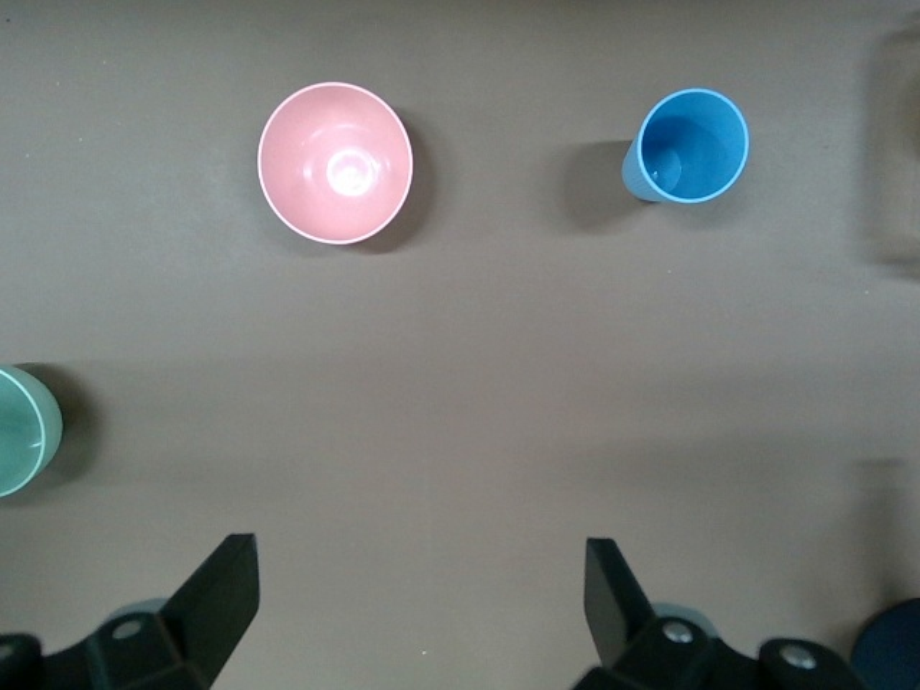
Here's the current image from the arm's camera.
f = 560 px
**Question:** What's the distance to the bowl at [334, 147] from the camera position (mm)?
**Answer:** 518 millimeters

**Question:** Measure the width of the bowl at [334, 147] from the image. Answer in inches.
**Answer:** 5.3 inches

